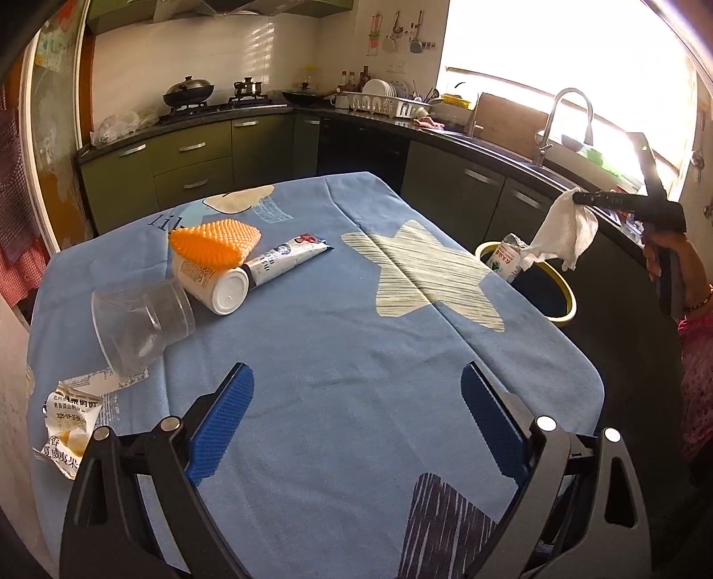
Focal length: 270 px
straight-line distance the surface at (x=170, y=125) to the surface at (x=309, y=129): 30.1 inches
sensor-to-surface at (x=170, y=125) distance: 37.1 inches
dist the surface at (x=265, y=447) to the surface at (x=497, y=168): 35.0 inches
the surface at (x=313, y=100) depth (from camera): 55.5 inches
